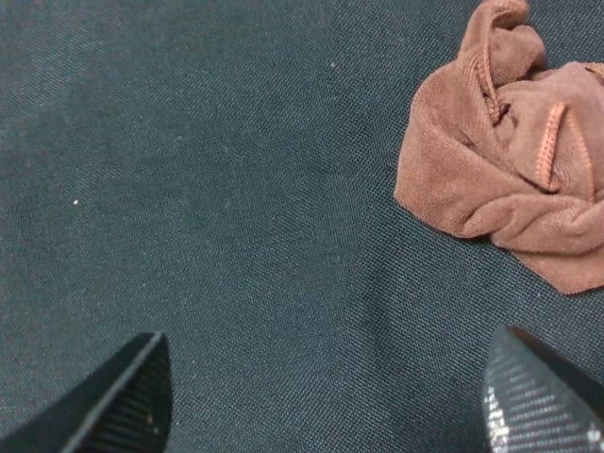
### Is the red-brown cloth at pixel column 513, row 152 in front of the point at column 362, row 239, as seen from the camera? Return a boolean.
true

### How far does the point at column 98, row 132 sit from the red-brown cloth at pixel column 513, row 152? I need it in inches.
9.0 in

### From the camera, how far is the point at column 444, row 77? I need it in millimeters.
277 mm

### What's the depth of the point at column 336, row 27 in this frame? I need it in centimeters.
32.7 cm

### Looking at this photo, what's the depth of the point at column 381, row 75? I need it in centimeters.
32.1 cm

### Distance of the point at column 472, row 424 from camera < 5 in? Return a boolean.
false

